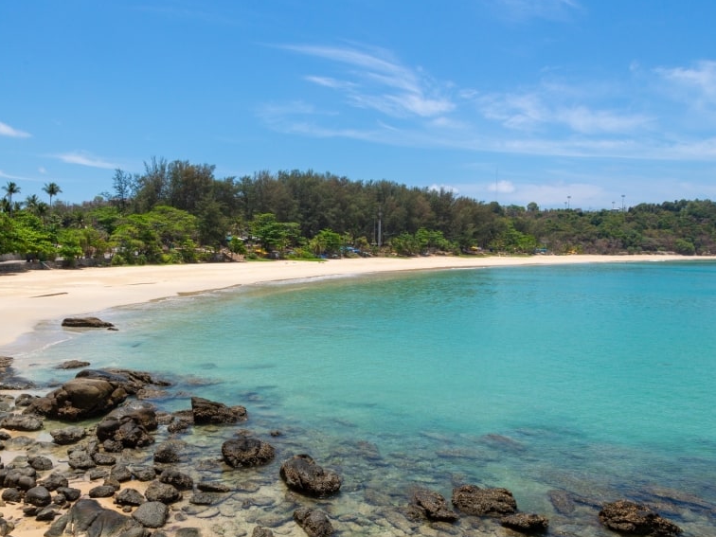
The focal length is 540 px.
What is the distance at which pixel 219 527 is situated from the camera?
21.6ft

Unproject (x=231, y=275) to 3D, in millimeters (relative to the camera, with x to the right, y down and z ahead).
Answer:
(-10994, 579, 46577)

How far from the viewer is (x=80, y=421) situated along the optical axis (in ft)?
33.2

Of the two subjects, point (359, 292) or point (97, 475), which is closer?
point (97, 475)

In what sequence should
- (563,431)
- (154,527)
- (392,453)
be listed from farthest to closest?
(563,431) > (392,453) > (154,527)

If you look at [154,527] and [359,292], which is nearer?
[154,527]

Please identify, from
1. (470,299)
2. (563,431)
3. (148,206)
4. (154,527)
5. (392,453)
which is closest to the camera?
(154,527)

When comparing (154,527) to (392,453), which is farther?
(392,453)

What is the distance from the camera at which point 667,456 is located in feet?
33.1

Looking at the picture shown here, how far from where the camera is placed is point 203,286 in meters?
38.4

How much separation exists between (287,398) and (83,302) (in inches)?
756

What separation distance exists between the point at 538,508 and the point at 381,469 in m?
2.37

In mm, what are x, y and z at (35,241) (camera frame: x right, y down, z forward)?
(-25586, -2102, 41685)

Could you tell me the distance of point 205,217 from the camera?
2561 inches

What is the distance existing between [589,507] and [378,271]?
181 ft

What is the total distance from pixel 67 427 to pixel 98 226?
192 ft

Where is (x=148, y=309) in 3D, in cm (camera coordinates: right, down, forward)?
(-1053, 204, 2668)

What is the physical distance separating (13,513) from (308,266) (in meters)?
54.4

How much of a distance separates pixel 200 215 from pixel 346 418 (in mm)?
59250

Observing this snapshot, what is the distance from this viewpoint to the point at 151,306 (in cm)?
2774

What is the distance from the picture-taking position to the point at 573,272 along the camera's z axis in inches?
2922

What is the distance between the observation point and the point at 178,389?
12923 millimetres

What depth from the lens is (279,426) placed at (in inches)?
415
